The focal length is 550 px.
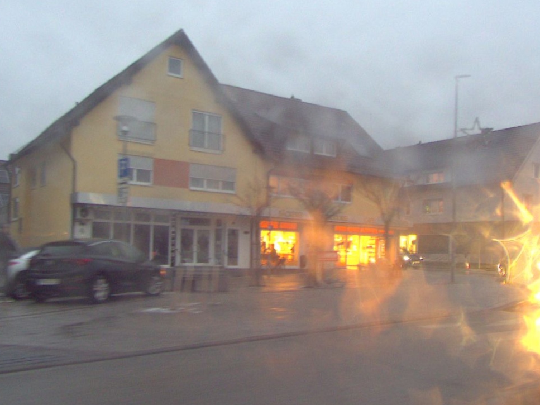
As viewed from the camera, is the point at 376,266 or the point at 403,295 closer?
the point at 403,295

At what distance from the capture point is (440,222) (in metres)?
52.1

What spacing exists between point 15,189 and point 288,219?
17.1 metres

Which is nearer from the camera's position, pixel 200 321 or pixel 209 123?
pixel 200 321

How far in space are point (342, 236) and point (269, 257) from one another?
6.35 metres

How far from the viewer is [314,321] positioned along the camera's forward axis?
30.9ft

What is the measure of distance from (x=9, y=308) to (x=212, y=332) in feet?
14.3

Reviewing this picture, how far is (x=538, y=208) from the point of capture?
50.2 meters

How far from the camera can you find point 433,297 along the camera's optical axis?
45.3 ft

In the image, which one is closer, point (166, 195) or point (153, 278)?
point (153, 278)

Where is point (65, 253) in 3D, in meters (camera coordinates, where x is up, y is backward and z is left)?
(-1.04, -11.55, 4.42)

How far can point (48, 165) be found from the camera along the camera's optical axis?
28940 mm

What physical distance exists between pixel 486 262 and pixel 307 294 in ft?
120

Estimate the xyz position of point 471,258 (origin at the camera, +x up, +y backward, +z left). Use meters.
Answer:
(-4.62, -47.73, -17.04)

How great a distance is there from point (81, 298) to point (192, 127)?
19482 mm

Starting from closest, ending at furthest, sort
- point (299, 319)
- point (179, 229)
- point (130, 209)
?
point (299, 319) < point (130, 209) < point (179, 229)

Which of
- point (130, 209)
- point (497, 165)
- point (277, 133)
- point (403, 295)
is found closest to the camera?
point (403, 295)

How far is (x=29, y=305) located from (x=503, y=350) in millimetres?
8343

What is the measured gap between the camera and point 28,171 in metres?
32.3

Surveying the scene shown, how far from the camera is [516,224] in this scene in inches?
1875

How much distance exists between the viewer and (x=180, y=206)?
2818 centimetres

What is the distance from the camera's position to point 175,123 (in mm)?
29565

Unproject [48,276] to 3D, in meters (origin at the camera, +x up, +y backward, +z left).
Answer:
(-1.52, -11.40, 4.72)
